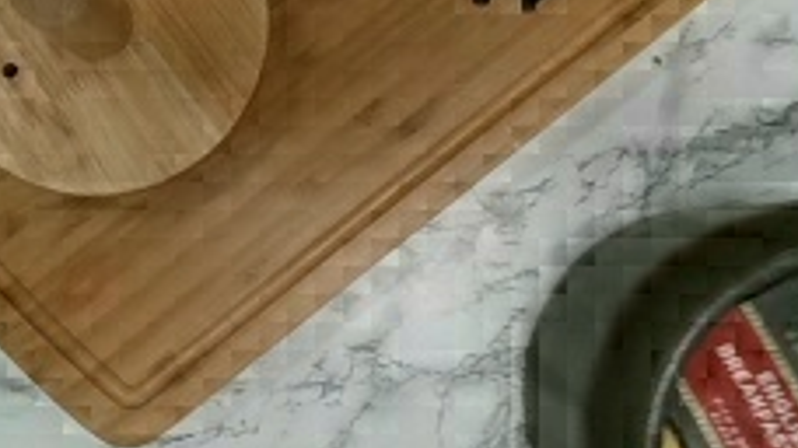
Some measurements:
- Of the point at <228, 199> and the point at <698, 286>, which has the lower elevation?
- The point at <228, 199> is lower.
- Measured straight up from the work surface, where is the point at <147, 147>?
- Its height is 1.7 in.
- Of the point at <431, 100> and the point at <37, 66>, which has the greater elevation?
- It's the point at <37, 66>.
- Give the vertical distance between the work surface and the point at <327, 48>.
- It's 0.8 in up.
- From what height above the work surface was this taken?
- The camera is at 18.9 in.
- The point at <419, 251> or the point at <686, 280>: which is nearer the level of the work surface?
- It's the point at <419, 251>.
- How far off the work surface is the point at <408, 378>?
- Its height is 0.0 in.
